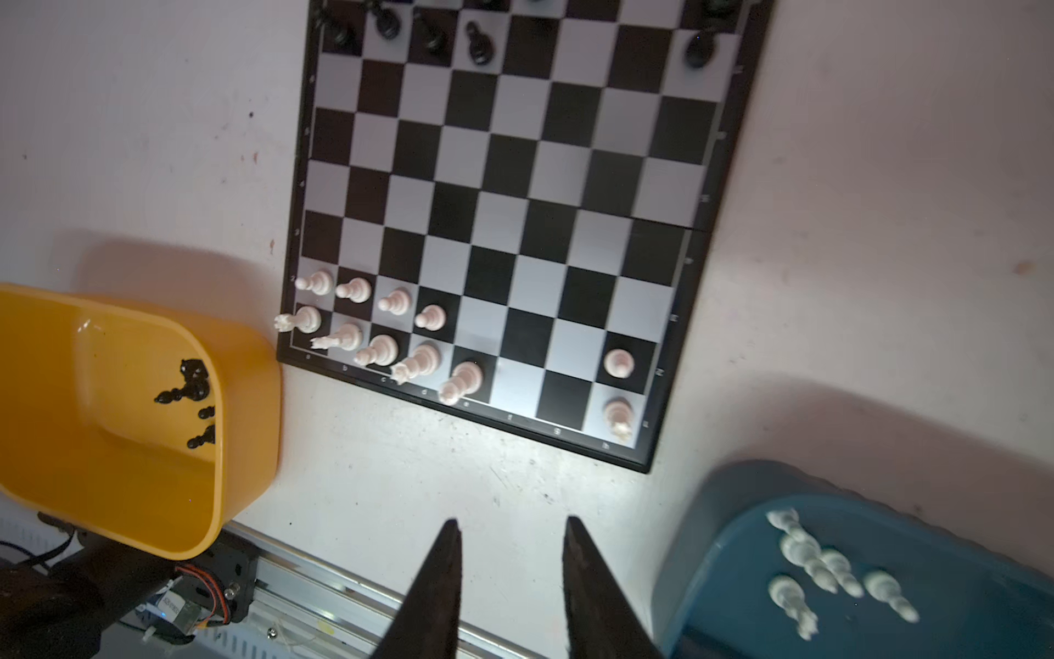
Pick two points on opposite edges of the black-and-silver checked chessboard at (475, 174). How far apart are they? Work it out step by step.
Physical span ≈ 27.6 cm
Edge pixels: (299, 127), (709, 236)
Span in pixels = sqrt((709 - 299)^2 + (236 - 127)^2) = 424 px
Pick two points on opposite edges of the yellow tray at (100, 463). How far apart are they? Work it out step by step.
Physical span ≈ 17.0 cm
Edge pixels: (115, 539), (148, 305)
Span in pixels = sqrt((148 - 115)^2 + (539 - 305)^2) = 236 px
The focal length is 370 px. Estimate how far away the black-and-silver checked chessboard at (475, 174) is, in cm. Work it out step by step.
Distance = focal length * physical span / span in pixels = 370 * 27.6 / 424 = 24.1 cm
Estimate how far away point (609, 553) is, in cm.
26.0
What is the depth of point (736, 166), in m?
0.217
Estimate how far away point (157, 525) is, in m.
0.282
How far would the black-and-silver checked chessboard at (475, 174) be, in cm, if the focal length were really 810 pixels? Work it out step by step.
Distance = focal length * physical span / span in pixels = 810 * 27.6 / 424 = 52.7 cm
